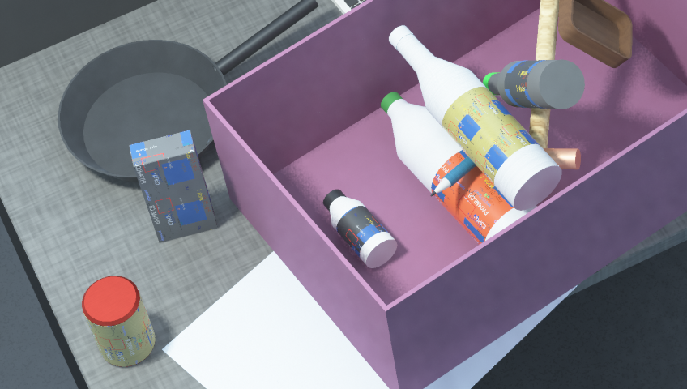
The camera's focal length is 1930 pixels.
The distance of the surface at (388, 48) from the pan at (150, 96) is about 0.37 meters.
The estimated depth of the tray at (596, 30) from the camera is 2.52 meters.
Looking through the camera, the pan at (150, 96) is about 2.73 meters away.
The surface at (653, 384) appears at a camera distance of 3.40 meters.
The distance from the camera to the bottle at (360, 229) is 2.50 meters.
